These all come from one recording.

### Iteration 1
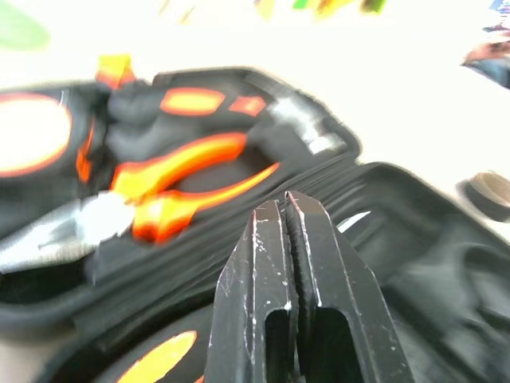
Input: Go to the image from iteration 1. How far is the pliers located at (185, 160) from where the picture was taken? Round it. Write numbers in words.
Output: eighteen centimetres
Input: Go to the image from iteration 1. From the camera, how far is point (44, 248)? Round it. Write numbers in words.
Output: thirteen centimetres

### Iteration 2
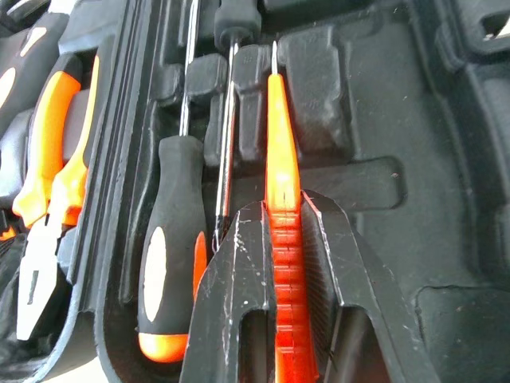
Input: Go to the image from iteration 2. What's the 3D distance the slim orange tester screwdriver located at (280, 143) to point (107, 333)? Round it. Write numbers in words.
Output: nine centimetres
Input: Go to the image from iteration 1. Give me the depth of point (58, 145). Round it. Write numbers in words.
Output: seventeen centimetres
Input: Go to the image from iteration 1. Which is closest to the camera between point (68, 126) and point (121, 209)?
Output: point (121, 209)
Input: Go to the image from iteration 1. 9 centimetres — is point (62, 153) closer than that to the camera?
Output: nope
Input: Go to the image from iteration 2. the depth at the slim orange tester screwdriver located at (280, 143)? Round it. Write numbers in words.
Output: eleven centimetres
